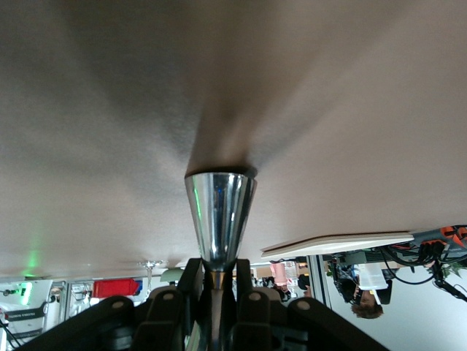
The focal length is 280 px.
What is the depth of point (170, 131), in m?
0.109
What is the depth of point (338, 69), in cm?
8.2
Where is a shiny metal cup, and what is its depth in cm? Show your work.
Location: (220, 197)
Edges: (220, 172), (220, 271)
Size in the image = 271 - 172 = 99 px
True size ~ 4.8 cm
Distance from the camera = focal length * true size / size in the image = 280 * 4.8 / 99 = 13.6 cm
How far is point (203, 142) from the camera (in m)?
0.120
